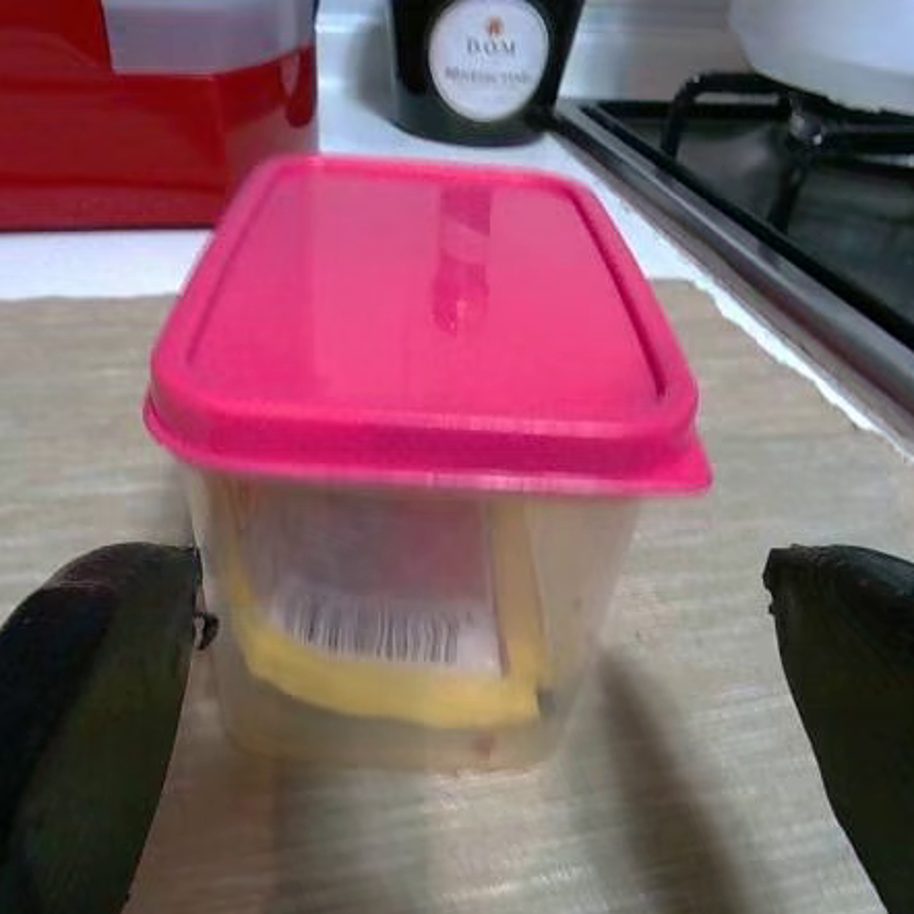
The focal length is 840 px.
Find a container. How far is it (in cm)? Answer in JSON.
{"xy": [424, 455], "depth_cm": 8.6}
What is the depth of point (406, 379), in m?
0.092
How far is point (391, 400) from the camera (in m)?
0.087
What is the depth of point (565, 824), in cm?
11.4
